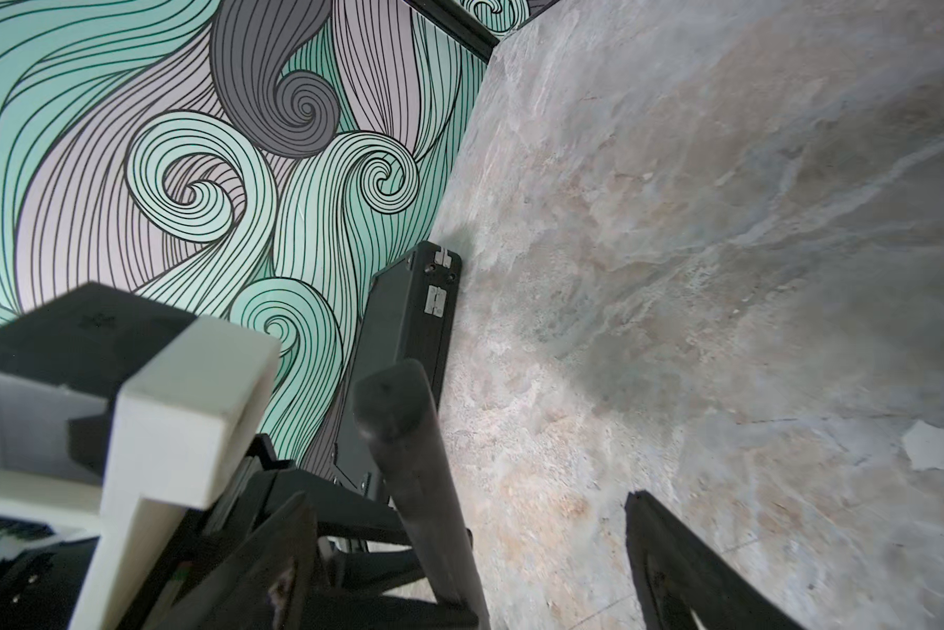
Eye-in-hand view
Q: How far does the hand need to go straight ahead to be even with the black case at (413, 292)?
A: Roughly 32.4 centimeters.
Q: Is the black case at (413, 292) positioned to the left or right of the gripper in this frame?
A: From what I can see, left.
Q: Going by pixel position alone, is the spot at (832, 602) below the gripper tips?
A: Yes.
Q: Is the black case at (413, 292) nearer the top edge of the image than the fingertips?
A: Yes.
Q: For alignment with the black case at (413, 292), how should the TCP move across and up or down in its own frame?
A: Shift 6.1 centimeters to the left and 8.1 centimeters down.
